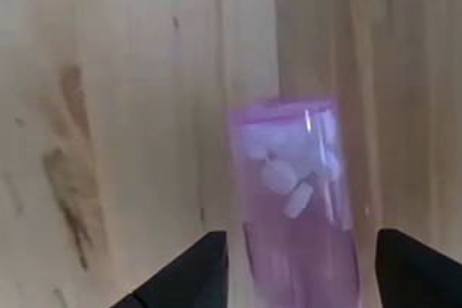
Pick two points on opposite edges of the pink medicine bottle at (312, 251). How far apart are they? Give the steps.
Actual size: about 2.4 cm
Endpoints: (250, 260), (354, 246)
Size in the image = sqrt((354 - 250)^2 + (260 - 246)^2) = 105 px
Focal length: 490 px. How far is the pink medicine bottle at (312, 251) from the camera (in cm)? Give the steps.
Depth = focal length * actual size / size in the image = 490 * 2.4 / 105 = 11.2 cm
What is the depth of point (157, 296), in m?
0.072
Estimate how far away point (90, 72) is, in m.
0.106
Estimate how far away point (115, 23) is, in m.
0.102
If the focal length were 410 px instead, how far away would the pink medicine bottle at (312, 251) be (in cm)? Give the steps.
Depth = focal length * actual size / size in the image = 410 * 2.4 / 105 = 9.4 cm
